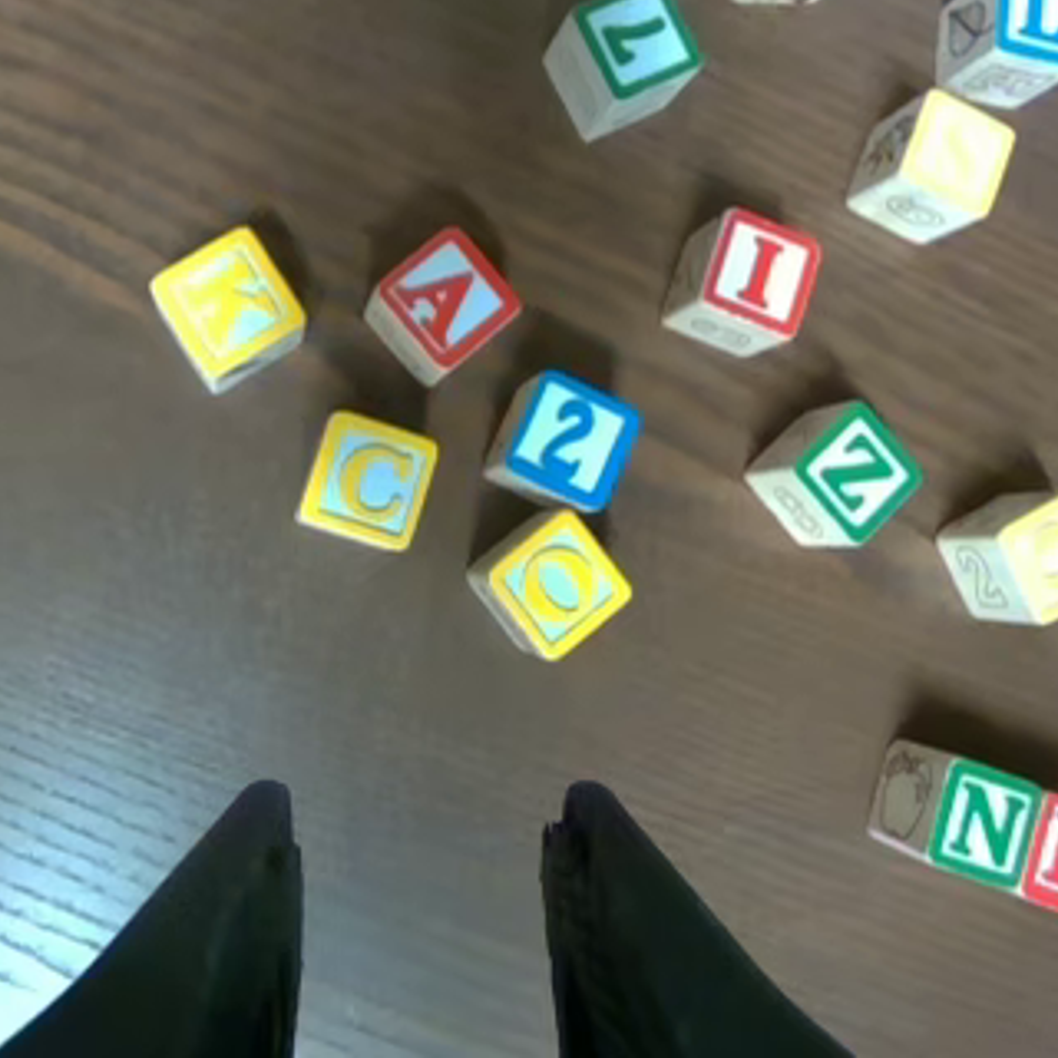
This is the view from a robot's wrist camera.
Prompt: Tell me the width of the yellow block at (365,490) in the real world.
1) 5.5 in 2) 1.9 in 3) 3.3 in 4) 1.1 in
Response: 4) 1.1 in

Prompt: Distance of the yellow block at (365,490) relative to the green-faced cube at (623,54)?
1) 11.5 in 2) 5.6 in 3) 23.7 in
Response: 2) 5.6 in

